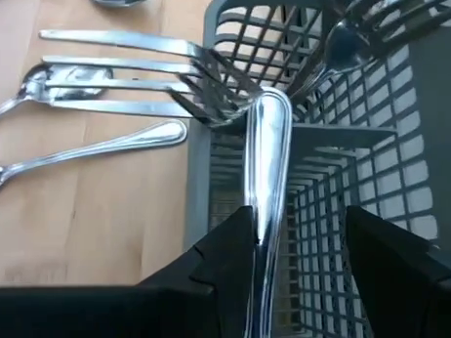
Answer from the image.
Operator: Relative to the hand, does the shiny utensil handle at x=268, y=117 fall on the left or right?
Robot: Left
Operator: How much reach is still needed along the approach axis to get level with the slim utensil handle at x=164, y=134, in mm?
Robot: 137 mm
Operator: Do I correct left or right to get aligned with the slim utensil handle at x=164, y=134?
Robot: Left
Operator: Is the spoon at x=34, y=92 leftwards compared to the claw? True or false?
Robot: True
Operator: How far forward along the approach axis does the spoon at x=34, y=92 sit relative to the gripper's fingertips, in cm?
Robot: 12.8 cm
